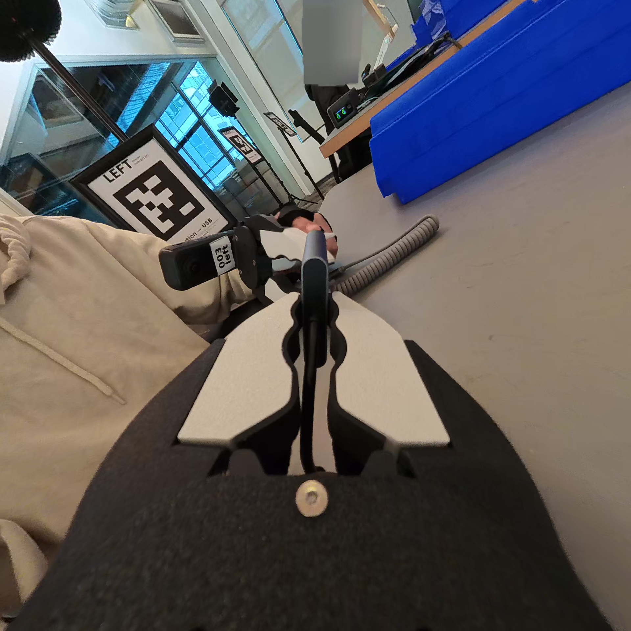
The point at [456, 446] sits 0.06 m from the camera.
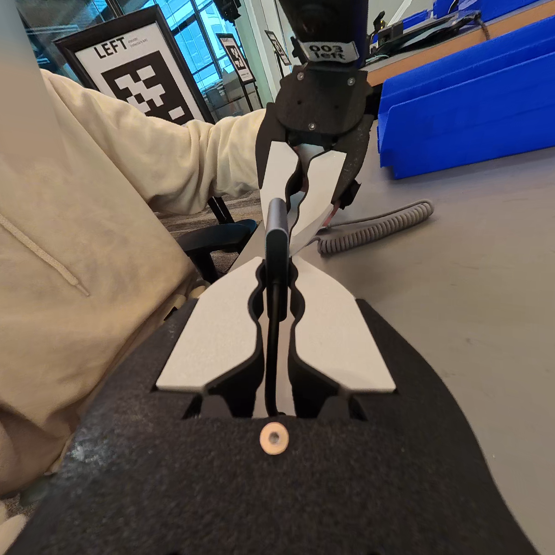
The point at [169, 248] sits 0.45 m from the camera.
